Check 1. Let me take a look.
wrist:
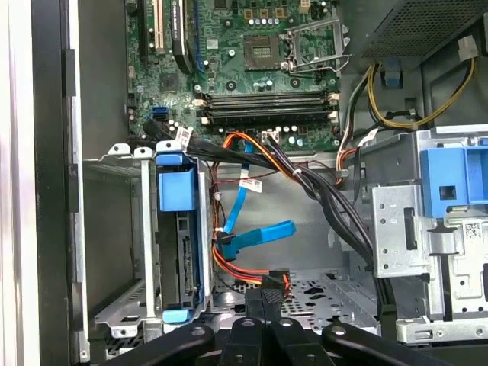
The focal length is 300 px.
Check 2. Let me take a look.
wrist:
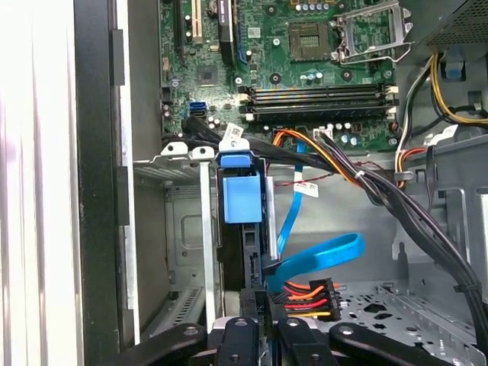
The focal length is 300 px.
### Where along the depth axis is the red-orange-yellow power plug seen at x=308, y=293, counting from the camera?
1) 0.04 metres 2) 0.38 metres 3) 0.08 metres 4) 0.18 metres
4

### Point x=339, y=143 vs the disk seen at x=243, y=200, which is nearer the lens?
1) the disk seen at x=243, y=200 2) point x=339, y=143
1

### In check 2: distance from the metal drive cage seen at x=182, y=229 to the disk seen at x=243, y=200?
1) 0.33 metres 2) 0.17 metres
2

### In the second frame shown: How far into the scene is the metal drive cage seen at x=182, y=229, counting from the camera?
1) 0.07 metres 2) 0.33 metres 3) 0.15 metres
2

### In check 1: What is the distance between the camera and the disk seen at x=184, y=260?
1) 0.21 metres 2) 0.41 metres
1

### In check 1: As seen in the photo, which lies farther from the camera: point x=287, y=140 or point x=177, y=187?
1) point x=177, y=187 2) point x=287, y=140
2

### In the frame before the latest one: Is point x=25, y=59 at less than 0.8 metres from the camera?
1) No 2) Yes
2

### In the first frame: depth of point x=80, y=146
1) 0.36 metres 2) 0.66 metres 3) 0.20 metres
3

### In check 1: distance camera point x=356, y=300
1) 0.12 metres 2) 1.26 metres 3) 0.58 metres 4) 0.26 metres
4

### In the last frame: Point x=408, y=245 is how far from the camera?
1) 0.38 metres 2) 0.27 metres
2

